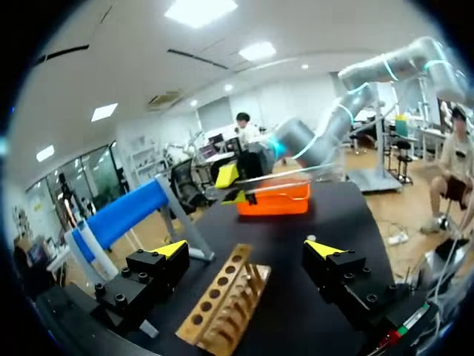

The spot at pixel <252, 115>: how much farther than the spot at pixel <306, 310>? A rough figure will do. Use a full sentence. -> The difference in camera distance, the spot at pixel <252, 115> minus the spot at pixel <306, 310>, is 4.8 meters.
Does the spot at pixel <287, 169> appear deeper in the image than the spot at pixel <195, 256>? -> yes
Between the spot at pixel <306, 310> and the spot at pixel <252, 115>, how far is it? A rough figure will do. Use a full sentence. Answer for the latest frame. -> The spot at pixel <306, 310> lies at a distance from the spot at pixel <252, 115> of about 5.5 meters.
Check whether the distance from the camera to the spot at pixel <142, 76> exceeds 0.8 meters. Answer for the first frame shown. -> yes
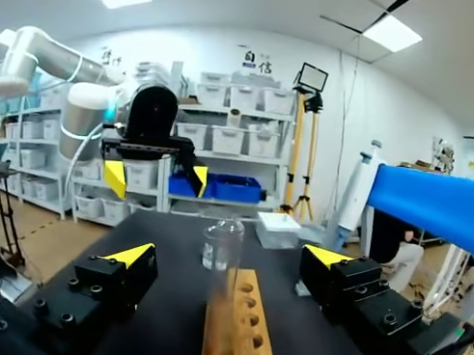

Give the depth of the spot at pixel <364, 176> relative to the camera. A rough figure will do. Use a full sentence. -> From where the picture was taken, the spot at pixel <364, 176> is about 0.3 meters away.
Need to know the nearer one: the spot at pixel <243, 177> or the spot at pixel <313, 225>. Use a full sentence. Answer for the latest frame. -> Of the spot at pixel <243, 177> and the spot at pixel <313, 225>, the lower depth value goes to the spot at pixel <313, 225>.
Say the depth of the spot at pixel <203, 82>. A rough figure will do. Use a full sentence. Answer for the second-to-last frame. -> The spot at pixel <203, 82> has a depth from the camera of 3.4 meters.
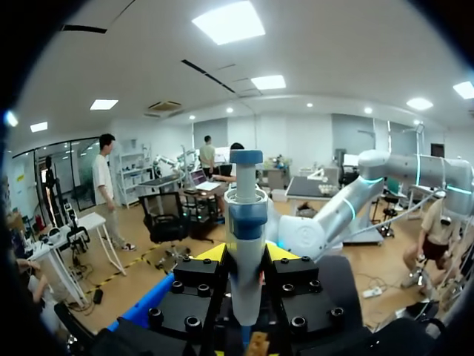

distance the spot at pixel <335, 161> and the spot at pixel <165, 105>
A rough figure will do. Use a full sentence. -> The straight-line distance between the spot at pixel <335, 161> and the spot at pixel <165, 105> is 5.3 meters.
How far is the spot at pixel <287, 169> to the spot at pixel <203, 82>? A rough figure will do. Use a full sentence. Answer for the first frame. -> In the real scene, the spot at pixel <287, 169> and the spot at pixel <203, 82> are separated by 3.1 meters, point to point.
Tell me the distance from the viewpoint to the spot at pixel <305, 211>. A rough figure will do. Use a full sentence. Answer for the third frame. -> The image puts the spot at pixel <305, 211> at a depth of 2.4 meters.
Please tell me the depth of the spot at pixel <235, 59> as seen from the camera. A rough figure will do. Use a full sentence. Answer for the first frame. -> The z-distance from the camera to the spot at pixel <235, 59> is 2.5 meters.
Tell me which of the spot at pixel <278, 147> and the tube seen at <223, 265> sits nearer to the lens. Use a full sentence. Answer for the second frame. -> Looking at the spot at pixel <278, 147> and the tube seen at <223, 265>, what sits nearer the lens is the tube seen at <223, 265>.
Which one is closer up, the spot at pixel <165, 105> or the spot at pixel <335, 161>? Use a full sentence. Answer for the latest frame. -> Of the spot at pixel <165, 105> and the spot at pixel <335, 161>, the lower depth value goes to the spot at pixel <165, 105>.
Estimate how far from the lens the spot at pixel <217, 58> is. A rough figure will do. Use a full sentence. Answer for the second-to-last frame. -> Relative to the camera, the spot at pixel <217, 58> sits at a depth of 2.2 meters.
